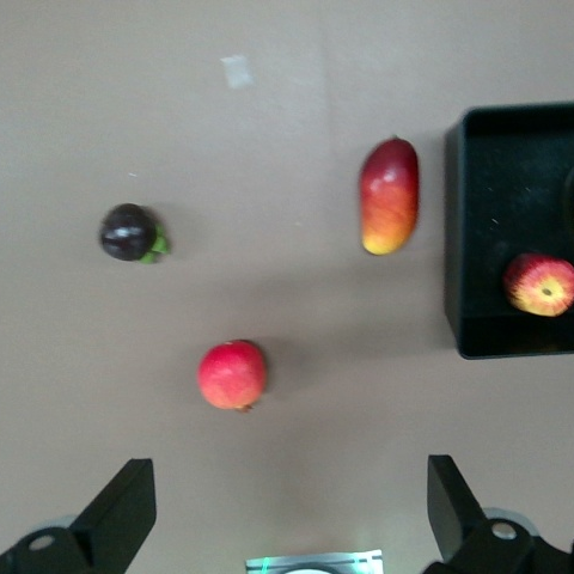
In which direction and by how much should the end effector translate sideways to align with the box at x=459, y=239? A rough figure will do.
14 cm right
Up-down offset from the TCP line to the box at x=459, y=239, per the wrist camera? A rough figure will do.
9 cm up
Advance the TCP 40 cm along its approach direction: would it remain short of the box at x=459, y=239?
nope
